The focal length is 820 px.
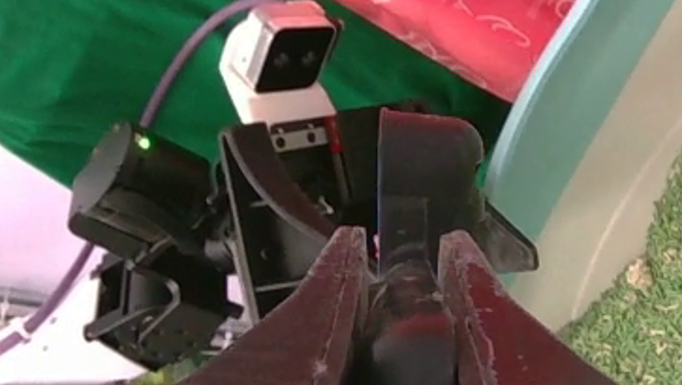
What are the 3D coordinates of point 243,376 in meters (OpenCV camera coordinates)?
(-0.010, 0.018, 0.084)

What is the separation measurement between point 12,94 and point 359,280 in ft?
1.536

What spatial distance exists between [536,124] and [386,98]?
20.4 centimetres

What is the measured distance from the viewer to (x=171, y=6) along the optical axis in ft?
1.777

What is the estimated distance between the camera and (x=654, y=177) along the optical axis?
474 mm

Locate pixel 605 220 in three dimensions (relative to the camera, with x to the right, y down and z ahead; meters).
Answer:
(0.163, 0.017, 0.490)

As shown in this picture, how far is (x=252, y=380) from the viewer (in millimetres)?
83

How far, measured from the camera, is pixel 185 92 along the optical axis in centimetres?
56.8

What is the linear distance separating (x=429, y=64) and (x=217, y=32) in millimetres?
161

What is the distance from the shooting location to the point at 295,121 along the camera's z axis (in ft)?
1.391

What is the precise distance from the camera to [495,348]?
0.092m

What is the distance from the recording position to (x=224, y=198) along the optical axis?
448mm

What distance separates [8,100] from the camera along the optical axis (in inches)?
20.92

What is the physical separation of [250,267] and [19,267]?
0.620 meters

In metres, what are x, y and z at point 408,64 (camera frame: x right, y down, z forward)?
(0.052, -0.096, 0.604)

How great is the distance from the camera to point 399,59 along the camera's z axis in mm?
600
